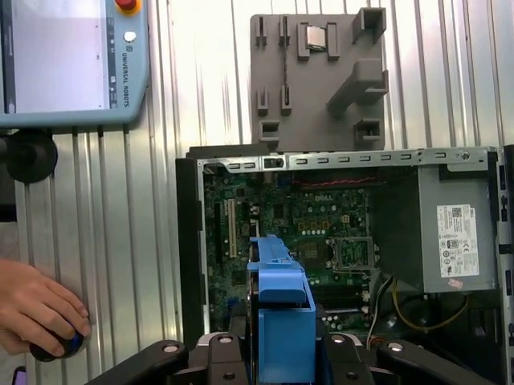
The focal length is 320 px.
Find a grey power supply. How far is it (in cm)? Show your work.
Location: (454, 233)
Edges: (429, 165), (436, 292)
Apparent span = √((436 − 429)² + (292 − 165)²) = 127 px
Physical span ≈ 13.8 cm
Depth = focal length × physical span / apparent span = 320 × 13.8 / 127 = 34.8 cm
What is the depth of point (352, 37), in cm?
49.9
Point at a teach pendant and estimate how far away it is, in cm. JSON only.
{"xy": [72, 64], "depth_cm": 46.7}
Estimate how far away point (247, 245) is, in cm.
47.2
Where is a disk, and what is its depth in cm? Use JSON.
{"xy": [282, 314], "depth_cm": 12.0}
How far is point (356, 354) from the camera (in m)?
0.105
